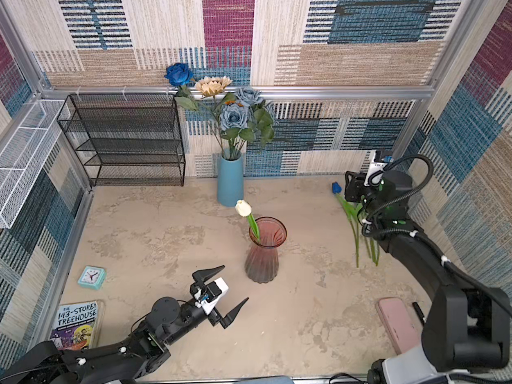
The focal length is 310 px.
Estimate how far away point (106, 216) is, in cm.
112.6
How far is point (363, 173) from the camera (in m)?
0.870
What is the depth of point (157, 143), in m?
1.152
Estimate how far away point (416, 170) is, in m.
1.086
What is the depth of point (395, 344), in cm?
82.3
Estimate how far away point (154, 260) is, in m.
1.008
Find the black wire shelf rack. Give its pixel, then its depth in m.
(120, 140), 1.129 m
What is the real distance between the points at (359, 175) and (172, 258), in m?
0.609
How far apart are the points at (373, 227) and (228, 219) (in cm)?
53.1
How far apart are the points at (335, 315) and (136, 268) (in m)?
0.619
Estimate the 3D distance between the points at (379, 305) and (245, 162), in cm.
68.3
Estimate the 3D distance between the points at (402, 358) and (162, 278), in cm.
65.7
